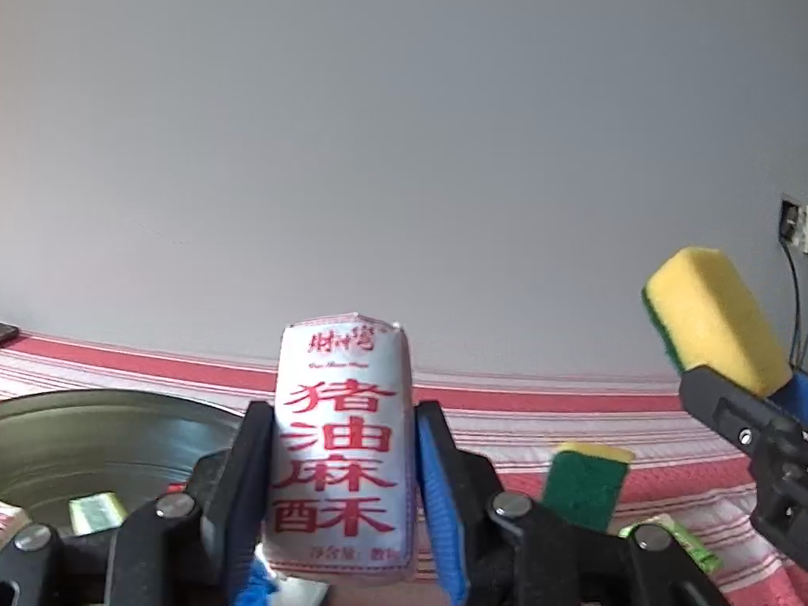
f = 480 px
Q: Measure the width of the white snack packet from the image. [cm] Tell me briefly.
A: roughly 3.2 cm
